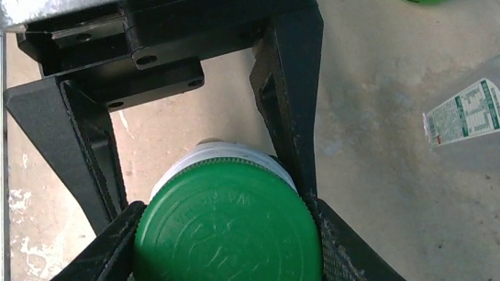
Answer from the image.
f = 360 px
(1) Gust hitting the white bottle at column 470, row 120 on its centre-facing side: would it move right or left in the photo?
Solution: Right.
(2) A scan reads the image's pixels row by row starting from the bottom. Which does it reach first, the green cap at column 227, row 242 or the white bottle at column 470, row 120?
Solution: The green cap.
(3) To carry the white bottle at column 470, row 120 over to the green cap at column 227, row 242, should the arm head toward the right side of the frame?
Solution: No.
